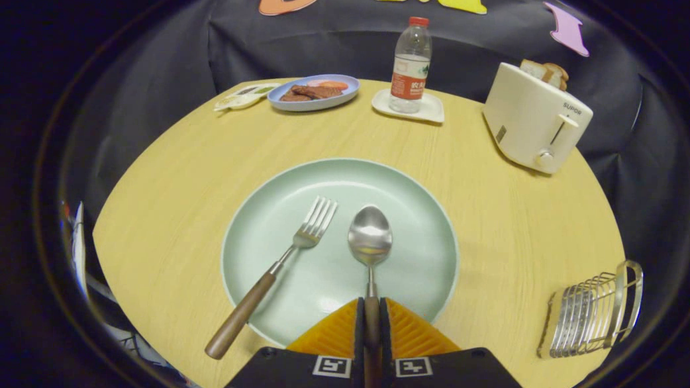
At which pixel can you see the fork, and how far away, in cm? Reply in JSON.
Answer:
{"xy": [255, 296], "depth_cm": 13.1}

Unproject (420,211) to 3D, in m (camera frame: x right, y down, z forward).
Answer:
(0.070, 0.018, 0.189)

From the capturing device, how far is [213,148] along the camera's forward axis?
0.317 m

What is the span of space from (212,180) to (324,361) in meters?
0.287

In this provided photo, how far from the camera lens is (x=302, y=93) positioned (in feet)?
1.277

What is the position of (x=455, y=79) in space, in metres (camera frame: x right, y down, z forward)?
(0.308, -0.409, 0.486)

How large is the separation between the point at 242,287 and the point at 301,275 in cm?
5.6

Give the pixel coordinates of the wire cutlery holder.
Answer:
(592,313)

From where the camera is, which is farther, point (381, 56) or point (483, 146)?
point (381, 56)

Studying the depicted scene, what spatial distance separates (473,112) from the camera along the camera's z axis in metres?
0.394

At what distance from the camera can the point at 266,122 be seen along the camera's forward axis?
362mm

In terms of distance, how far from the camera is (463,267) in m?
0.160

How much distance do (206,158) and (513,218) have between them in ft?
1.507

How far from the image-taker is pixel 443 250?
0.156 m

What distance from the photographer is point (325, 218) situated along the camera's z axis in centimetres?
20.0

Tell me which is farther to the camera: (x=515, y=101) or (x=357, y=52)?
(x=357, y=52)

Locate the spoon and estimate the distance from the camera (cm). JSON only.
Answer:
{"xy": [371, 237], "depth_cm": 17.3}

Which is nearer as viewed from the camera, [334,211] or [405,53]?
[334,211]

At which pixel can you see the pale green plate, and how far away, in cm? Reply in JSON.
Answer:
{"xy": [410, 191], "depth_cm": 20.0}

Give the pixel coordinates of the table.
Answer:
[179, 185]

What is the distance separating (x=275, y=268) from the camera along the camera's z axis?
0.156m

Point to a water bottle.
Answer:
(410, 65)

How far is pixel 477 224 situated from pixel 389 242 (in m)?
0.107
